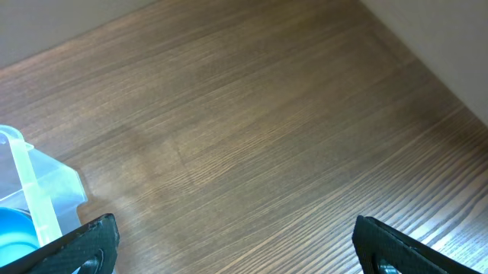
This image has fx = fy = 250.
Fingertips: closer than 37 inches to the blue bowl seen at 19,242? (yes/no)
Yes
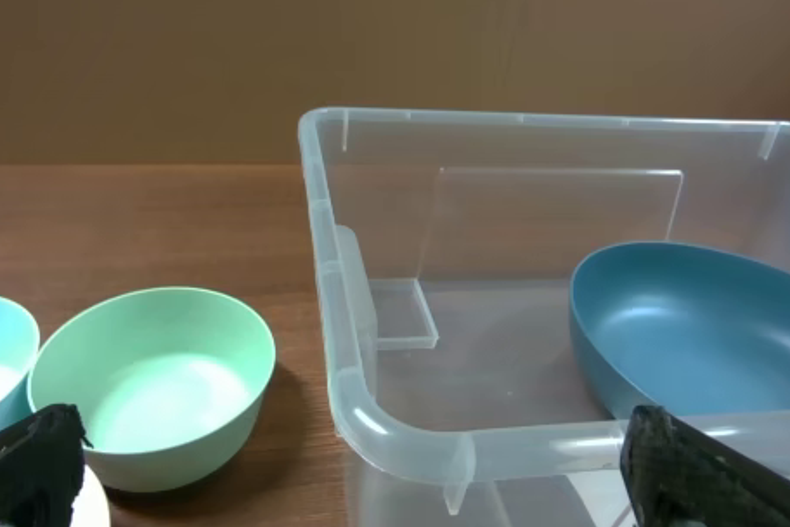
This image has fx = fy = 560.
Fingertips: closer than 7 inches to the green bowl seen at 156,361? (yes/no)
No
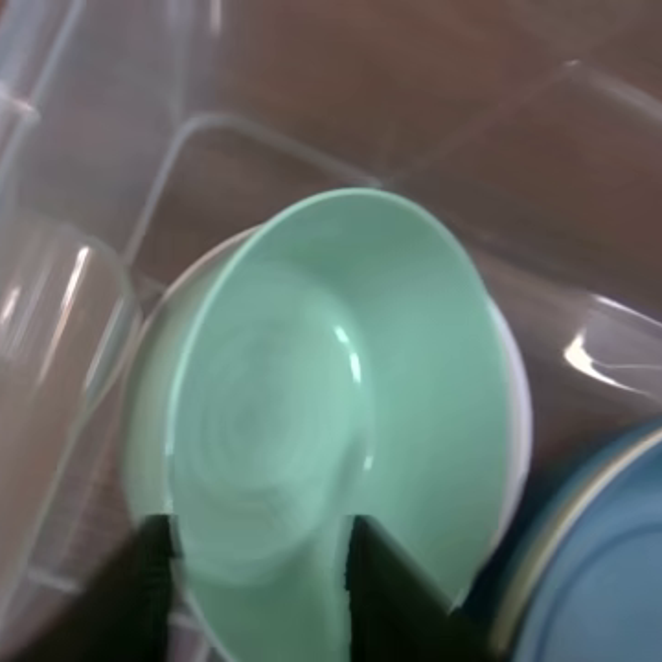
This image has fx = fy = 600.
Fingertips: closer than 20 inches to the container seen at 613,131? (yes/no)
Yes
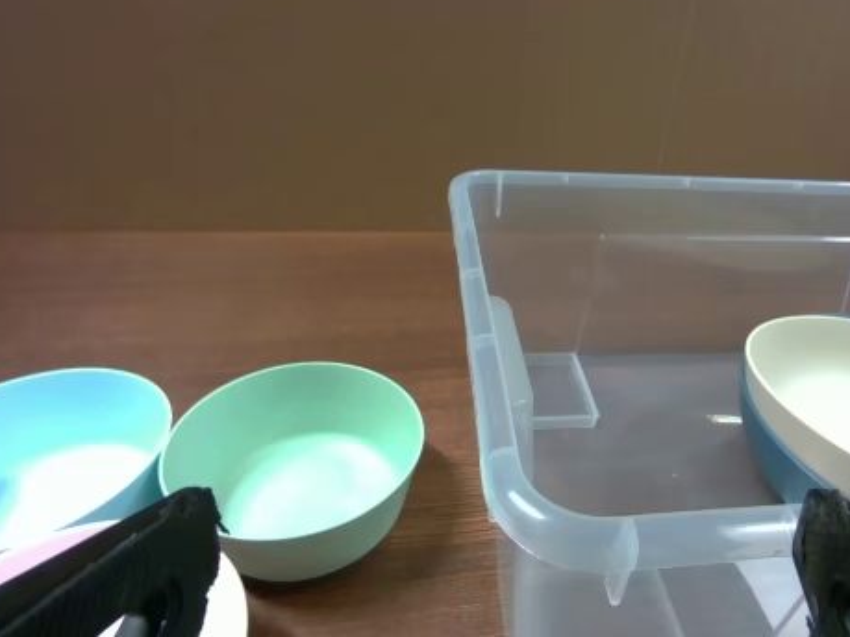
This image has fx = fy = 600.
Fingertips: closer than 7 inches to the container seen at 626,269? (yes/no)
No
